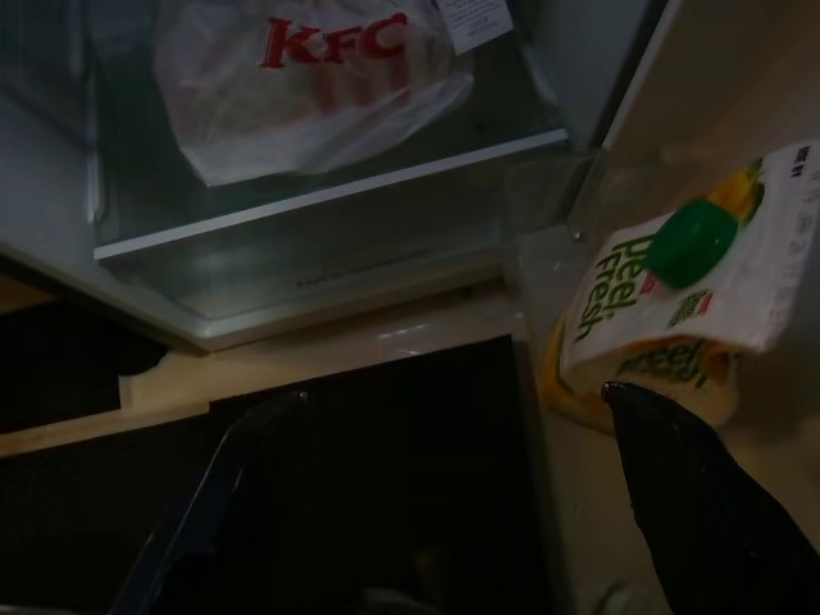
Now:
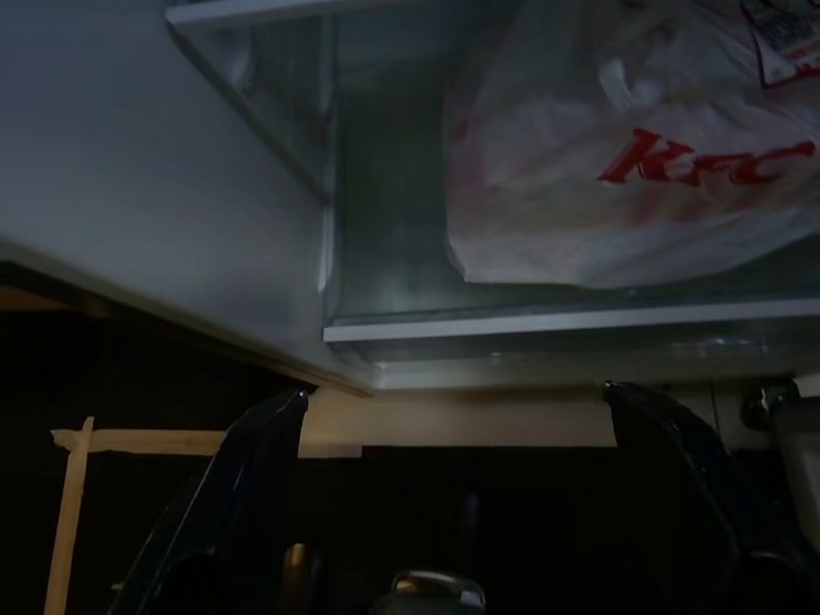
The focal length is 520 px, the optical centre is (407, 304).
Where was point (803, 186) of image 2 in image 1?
[425, 54]
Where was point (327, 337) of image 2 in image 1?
[96, 256]
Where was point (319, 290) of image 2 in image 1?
[89, 220]
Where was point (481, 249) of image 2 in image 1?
[210, 154]
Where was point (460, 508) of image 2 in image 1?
[303, 435]
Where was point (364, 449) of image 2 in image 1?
[211, 404]
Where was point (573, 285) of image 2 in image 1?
[298, 175]
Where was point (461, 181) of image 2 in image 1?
[167, 91]
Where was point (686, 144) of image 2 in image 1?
[315, 27]
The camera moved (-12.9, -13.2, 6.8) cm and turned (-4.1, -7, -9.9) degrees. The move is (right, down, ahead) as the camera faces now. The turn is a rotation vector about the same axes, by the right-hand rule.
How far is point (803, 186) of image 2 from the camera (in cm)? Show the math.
Same point in image 1: (425, 54)
Lens distortion: small
Without the rotation = (425, 54) rotated by (4.1, 7, 9.9) degrees = (540, 15)
Shift in x = 540 - 803 = -263 px
Pixels from centre = 540 - 407 = 133 px
Depth = (focal length * move right - pixels from centre * move ahead) / shift = (520 * (-12.9) - 133 * 6.8) / (-263) = (-6708 - 904.4) / (-263) = -7612.4 / (-263) = 28.9 cm
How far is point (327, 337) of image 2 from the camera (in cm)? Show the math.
Same point in image 1: (96, 256)
Lens distortion: small
Without the rotation = (96, 256) rotated by (4.1, 7, 9.9) degrees = (188, 177)
Shift in y = 177 - 337 = -160 px
Pixels from centre = 177 - 304 = -127 px
Depth = (focal length * move down - pixels from centre * move ahead) / shift = (520 * (-13.2) - (-127) * 6.8) / (-160) = (-6864 - (-863.6)) / (-160) = -6000.4 / (-160) = 37.5 cm
